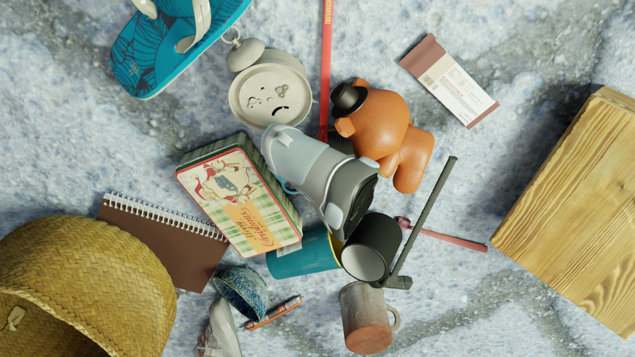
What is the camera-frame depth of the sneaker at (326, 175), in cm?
63.7
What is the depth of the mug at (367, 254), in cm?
74.1
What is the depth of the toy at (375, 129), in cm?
60.9
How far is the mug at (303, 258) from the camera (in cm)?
76.6
